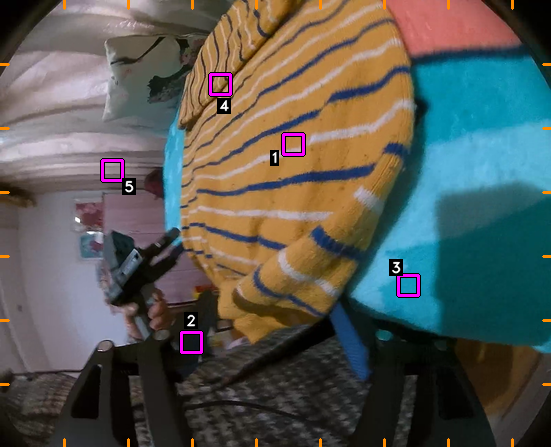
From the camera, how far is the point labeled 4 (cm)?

Approximately 21.5 centimeters.

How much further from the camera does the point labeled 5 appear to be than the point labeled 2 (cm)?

Approximately 106.9 centimeters.

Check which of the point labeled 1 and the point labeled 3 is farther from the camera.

The point labeled 1.

